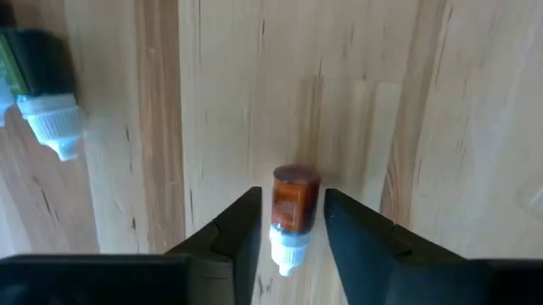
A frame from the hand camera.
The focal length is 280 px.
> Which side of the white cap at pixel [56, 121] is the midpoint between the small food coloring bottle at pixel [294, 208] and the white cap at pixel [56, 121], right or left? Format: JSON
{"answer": "right"}
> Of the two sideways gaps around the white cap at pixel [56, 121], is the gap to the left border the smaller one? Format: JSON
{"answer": "yes"}
